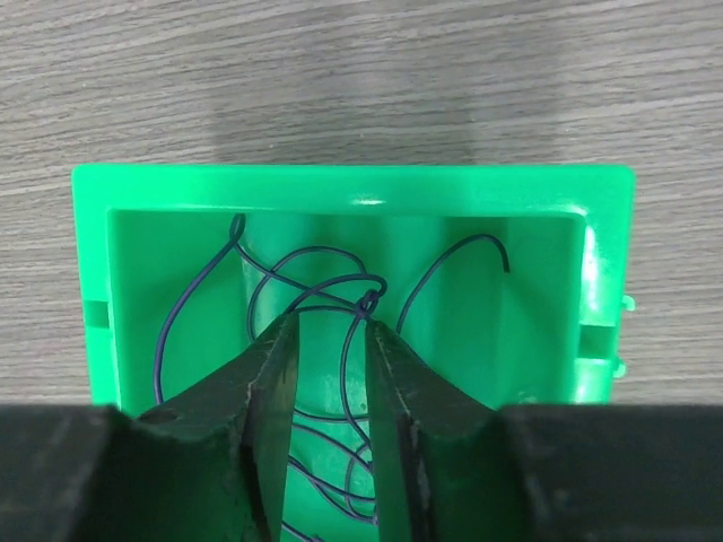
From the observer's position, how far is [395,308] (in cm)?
18.3

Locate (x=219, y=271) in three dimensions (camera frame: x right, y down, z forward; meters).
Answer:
(-0.049, 0.000, 0.165)

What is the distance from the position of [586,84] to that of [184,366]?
0.159m

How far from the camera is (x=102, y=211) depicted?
0.108 m

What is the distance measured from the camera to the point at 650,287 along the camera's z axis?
175mm

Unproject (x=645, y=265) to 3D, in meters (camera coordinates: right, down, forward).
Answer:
(0.099, -0.002, 0.174)

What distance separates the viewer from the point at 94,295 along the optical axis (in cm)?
11.2

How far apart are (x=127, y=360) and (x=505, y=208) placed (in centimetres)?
9.4

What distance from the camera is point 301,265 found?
185 mm

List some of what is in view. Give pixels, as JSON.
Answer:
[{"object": "purple cable", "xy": [368, 300]}]

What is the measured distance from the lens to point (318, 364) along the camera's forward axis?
191 millimetres

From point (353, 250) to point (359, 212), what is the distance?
7.8 centimetres

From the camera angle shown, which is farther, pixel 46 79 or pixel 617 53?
pixel 46 79

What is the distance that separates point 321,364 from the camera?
0.191 meters

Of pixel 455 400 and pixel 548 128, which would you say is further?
pixel 548 128

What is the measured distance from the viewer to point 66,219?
0.645ft

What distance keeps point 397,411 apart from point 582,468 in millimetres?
46

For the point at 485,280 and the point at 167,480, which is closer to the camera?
the point at 167,480
